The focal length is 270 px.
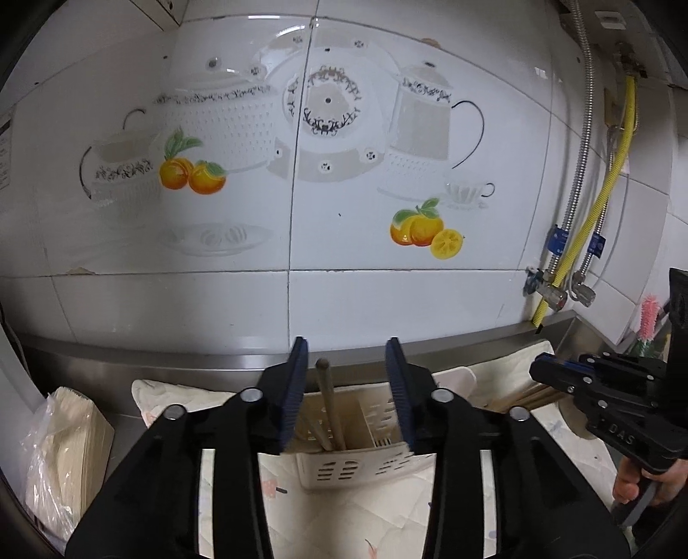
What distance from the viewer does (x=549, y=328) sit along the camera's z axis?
0.427m

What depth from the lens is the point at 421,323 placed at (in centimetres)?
33.8

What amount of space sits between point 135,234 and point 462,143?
344 mm

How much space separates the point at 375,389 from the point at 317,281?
12.3 cm

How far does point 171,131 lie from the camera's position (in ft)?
0.540

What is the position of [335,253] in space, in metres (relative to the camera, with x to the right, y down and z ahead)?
(-0.011, -0.025, 0.261)

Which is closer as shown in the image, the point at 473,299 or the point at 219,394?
the point at 219,394

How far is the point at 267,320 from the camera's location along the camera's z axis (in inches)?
10.93

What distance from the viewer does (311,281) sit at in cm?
26.9

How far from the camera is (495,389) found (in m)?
0.391

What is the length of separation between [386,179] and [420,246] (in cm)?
8.5

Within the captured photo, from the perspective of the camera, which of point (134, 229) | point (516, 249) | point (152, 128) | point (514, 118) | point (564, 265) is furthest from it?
point (564, 265)

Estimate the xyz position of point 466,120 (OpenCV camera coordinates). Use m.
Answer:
(0.126, -0.166, 0.223)

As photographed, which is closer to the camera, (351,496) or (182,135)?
(182,135)

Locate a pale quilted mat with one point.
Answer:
(344, 516)

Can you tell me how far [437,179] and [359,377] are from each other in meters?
0.246

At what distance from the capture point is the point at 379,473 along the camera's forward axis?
0.744 feet

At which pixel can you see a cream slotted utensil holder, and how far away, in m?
(357, 467), 0.200 m

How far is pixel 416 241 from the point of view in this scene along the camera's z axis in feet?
0.911
